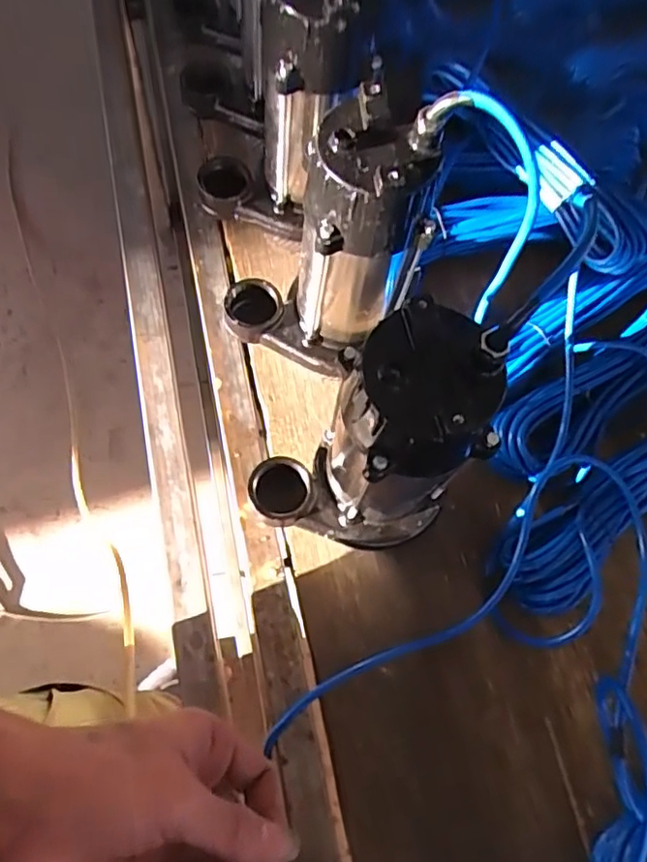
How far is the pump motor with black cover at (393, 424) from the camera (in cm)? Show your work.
Opposite edges: (495, 327), (316, 534)
Physical size: about 19.5 cm
Size in the image = sqrt((495 - 316)^2 + (534 - 327)^2) = 274 px
Focal length: about 620 px
Depth = focal length * physical size / size in the image = 620 * 19.5 / 274 = 44.1 cm
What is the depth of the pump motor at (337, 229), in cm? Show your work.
Opposite edges: (383, 84), (241, 342)
Physical size: about 23.4 cm
Size in the image = sqrt((383 - 241)^2 + (342 - 84)^2) = 294 px
Depth = focal length * physical size / size in the image = 620 * 23.4 / 294 = 49.3 cm
